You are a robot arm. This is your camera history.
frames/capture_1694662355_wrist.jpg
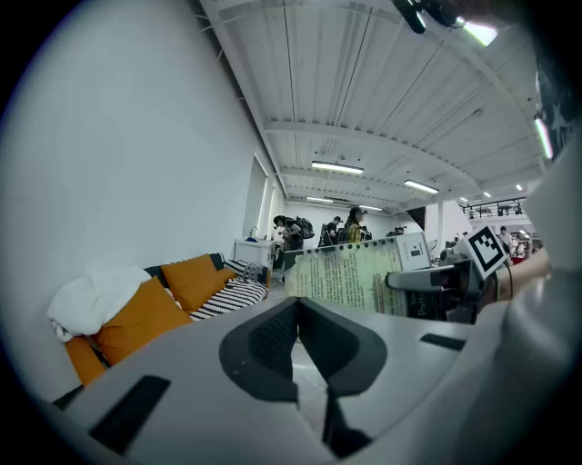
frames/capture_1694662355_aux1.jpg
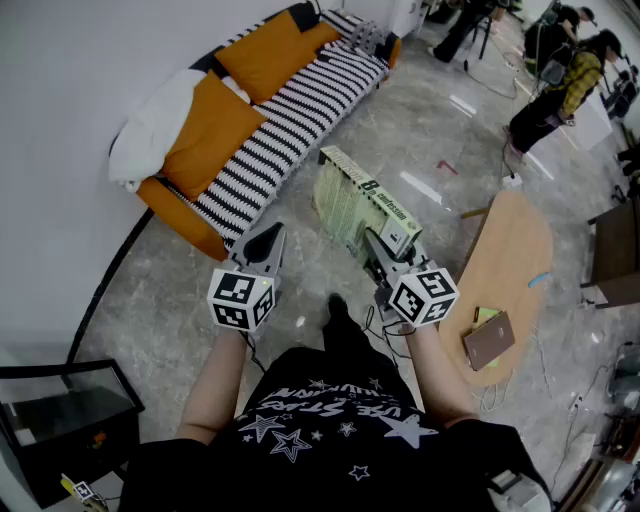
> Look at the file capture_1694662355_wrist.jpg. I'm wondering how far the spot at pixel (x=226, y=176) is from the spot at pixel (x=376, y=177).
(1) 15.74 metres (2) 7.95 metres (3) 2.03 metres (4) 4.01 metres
(4)
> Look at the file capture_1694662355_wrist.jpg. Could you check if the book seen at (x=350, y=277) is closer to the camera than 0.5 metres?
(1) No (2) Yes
(2)
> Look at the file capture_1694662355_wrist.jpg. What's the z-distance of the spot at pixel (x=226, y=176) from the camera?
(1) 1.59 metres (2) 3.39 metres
(1)
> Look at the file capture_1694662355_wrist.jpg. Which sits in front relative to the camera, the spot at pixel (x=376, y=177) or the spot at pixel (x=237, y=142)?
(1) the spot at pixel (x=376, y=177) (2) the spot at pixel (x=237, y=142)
(2)
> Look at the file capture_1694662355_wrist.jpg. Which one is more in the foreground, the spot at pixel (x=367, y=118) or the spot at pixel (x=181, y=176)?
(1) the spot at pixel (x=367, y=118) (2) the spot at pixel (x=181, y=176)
(2)
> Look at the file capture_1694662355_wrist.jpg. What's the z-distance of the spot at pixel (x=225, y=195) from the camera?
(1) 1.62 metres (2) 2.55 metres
(1)
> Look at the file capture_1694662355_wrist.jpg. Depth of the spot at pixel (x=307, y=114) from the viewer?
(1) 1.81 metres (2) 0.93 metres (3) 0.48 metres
(1)
